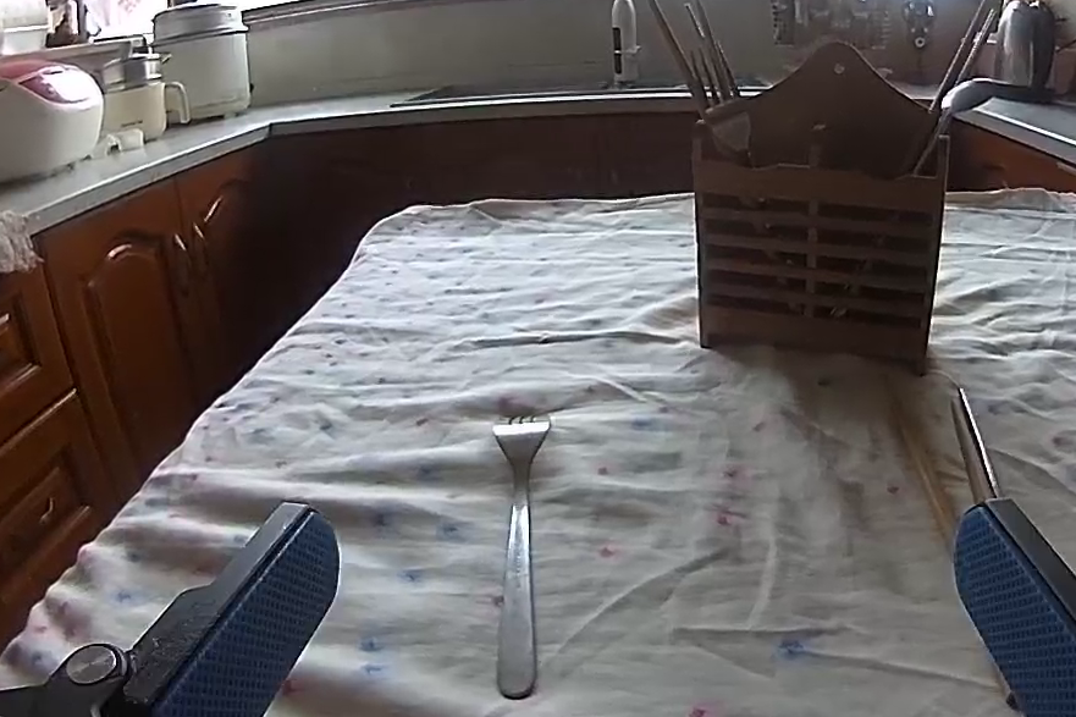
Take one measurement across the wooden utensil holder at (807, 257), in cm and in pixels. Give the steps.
Actual size ≈ 14.4 cm
Edges: (698, 246), (939, 252)
Size in pixels = sqrt((939 - 698)^2 + (252 - 246)^2) = 241 px
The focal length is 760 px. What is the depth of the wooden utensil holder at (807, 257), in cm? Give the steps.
Depth = focal length * actual size / size in pixels = 760 * 14.4 / 241 = 45.4 cm
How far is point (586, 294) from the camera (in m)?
0.557
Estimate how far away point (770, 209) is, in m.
0.429
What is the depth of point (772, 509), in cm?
30.7
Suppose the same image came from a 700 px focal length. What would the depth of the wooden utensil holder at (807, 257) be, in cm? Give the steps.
Depth = focal length * actual size / size in pixels = 700 * 14.4 / 241 = 41.8 cm
